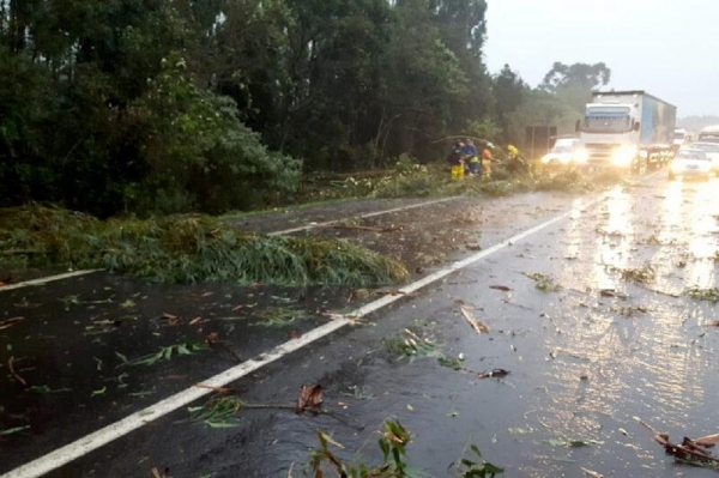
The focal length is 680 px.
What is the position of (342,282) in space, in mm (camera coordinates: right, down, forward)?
(-210, 520, 8258)

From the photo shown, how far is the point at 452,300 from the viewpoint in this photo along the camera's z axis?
777 centimetres

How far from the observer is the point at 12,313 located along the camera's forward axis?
6.64 m

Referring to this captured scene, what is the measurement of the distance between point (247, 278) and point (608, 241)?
7370mm

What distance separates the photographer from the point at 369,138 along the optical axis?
38688mm

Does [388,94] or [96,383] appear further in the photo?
[388,94]

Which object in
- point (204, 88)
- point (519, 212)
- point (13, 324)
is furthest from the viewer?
point (204, 88)

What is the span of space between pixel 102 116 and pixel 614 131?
988 inches

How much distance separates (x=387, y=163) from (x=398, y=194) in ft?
53.2

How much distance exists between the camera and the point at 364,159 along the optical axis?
1406 inches

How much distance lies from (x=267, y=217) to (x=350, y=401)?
10.2 metres

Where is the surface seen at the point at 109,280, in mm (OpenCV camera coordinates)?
(-2956, 496, 8102)

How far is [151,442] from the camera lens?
398 centimetres

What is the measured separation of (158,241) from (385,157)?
98.4 ft

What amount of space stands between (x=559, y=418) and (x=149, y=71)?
647 inches

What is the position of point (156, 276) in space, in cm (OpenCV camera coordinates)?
(-244, 45, 821)

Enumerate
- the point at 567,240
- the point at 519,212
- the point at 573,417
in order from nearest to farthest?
the point at 573,417 → the point at 567,240 → the point at 519,212

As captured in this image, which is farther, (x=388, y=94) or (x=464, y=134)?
(x=464, y=134)

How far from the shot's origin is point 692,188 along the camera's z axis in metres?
27.6

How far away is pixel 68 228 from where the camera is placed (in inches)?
390

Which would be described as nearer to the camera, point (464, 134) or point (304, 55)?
point (304, 55)

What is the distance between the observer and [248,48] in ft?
78.1

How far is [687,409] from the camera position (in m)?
4.76
